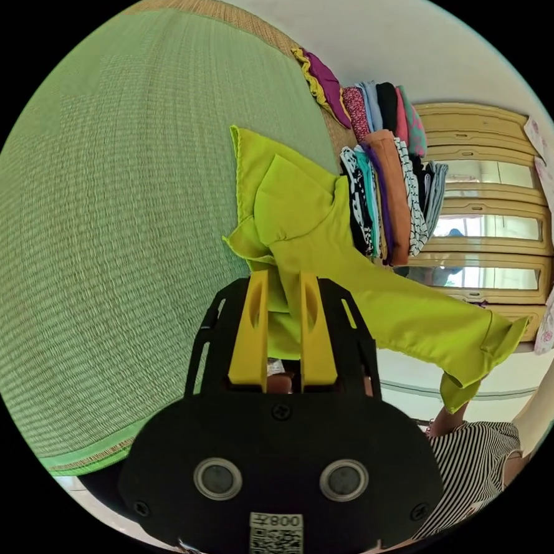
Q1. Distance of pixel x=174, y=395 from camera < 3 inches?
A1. No.

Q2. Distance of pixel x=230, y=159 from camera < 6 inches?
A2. No.

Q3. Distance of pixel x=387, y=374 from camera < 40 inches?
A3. No.

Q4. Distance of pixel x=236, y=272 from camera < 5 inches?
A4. No.

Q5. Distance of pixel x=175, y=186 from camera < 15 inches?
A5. Yes.

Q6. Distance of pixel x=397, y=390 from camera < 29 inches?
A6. No.

